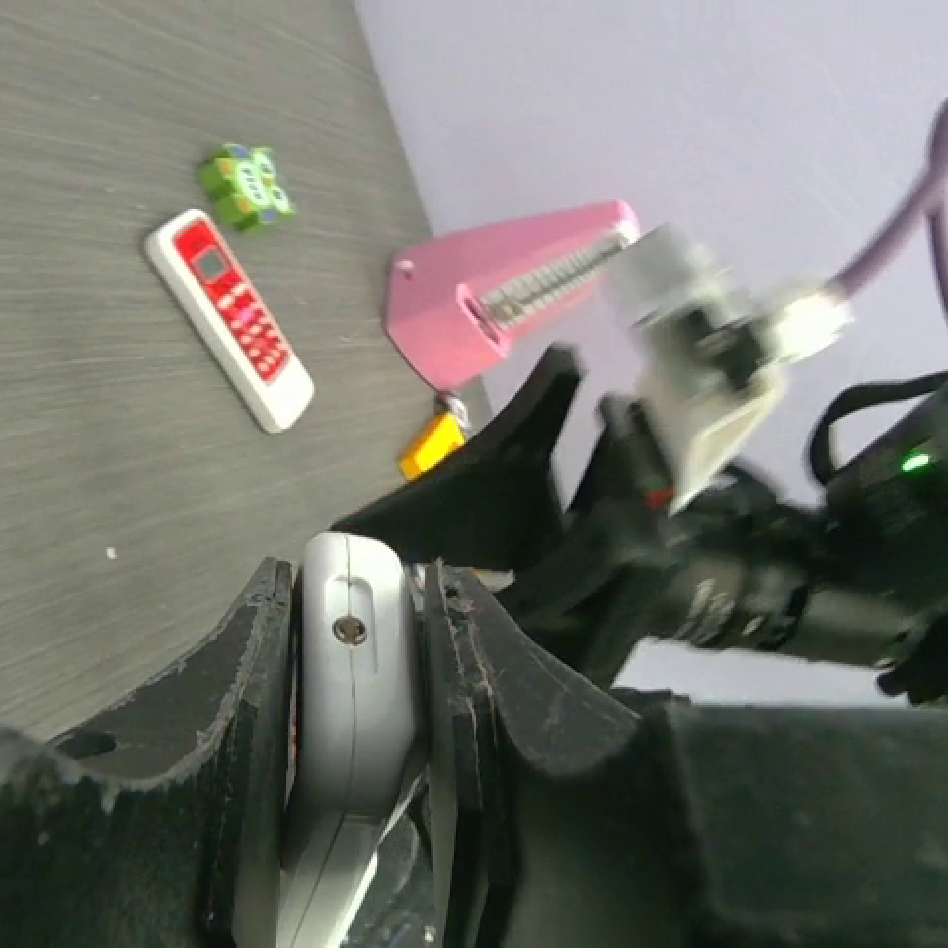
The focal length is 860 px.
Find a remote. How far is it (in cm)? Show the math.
Pixel: (188, 251)
Opposite edges: (170, 222), (297, 415)
Span in the image = √((297 - 170)² + (415 - 222)²) = 231 px
Physical span ≈ 13.2 cm
Distance from the camera = focal length × physical span / span in the image = 860 × 13.2 / 231 = 49.1 cm
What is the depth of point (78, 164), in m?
0.445
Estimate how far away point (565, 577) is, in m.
0.247
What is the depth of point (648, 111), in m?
0.776
